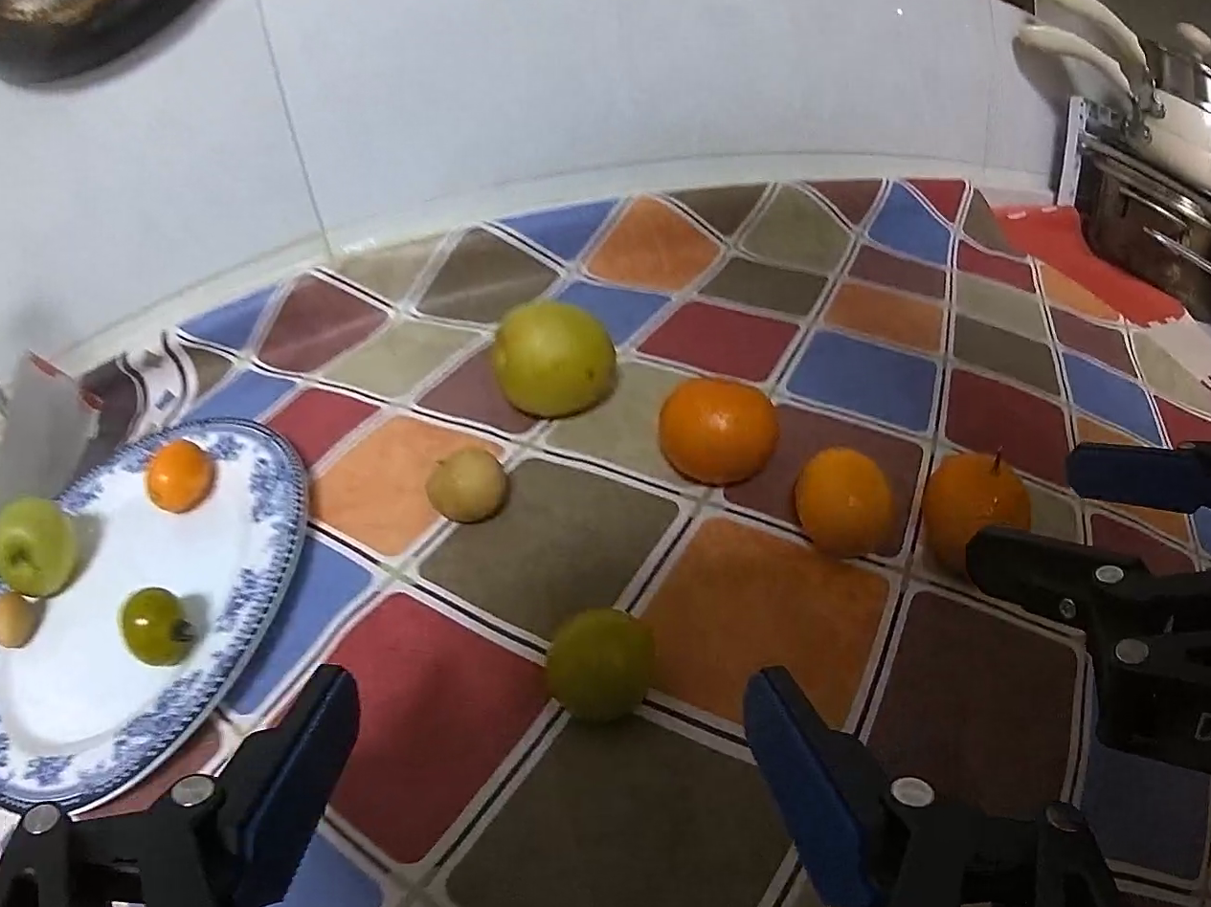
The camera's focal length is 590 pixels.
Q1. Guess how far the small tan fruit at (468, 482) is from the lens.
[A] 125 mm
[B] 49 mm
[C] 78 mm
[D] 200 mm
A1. [D] 200 mm

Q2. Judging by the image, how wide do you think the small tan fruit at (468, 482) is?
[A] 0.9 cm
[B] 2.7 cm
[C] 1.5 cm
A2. [B] 2.7 cm

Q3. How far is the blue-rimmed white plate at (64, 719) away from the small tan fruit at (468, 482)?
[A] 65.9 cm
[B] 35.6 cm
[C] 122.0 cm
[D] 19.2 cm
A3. [D] 19.2 cm

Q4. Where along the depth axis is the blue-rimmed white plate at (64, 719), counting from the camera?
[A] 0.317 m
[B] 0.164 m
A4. [B] 0.164 m

